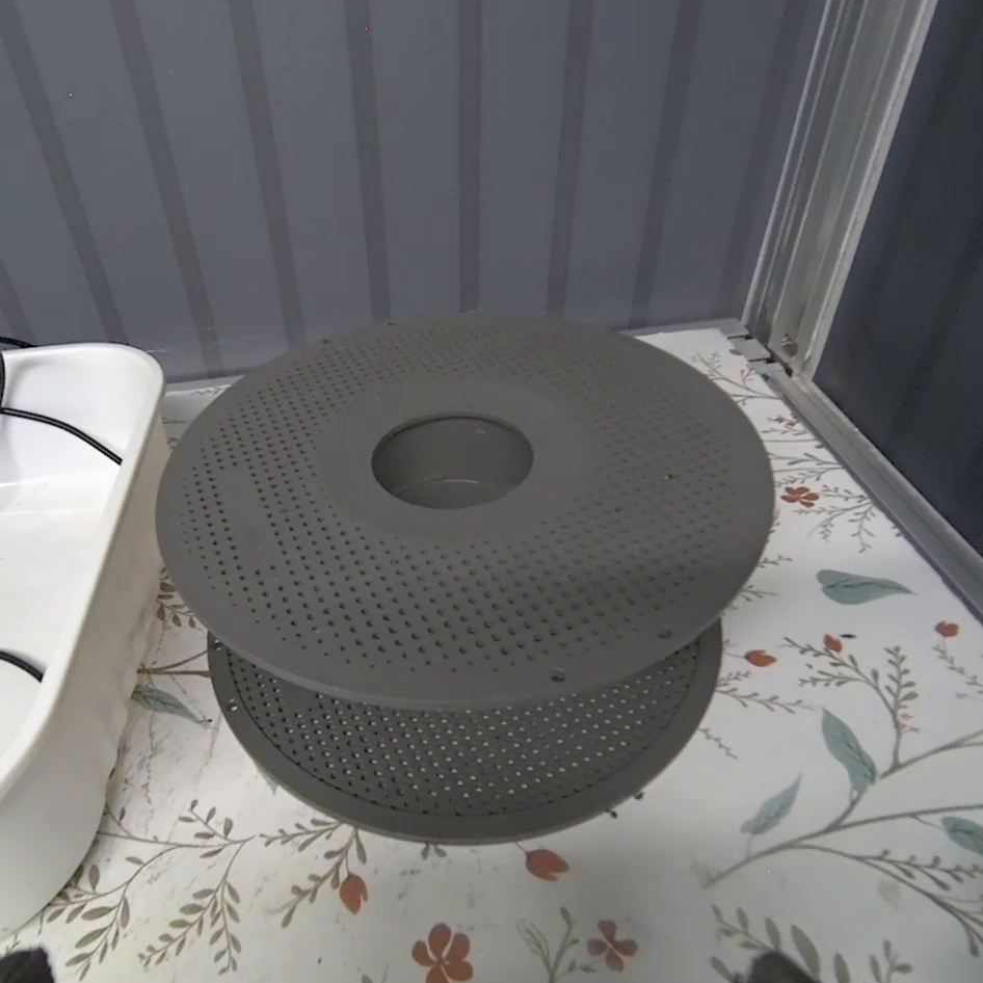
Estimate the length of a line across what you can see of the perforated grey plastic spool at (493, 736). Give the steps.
Actual size ~ 15.4 cm
Edges: (242, 744), (693, 730)
Size in the image = sqrt((693 - 242)**2 + (744 - 730)**2) = 451 px
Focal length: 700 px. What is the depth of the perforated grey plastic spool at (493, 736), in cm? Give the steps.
Depth = focal length * actual size / size in the image = 700 * 15.4 / 451 = 23.9 cm
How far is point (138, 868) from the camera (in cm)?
21.6
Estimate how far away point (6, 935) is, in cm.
20.4
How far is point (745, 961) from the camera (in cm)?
18.5
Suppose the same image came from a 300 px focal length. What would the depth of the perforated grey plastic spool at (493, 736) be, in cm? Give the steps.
Depth = focal length * actual size / size in the image = 300 * 15.4 / 451 = 10.2 cm
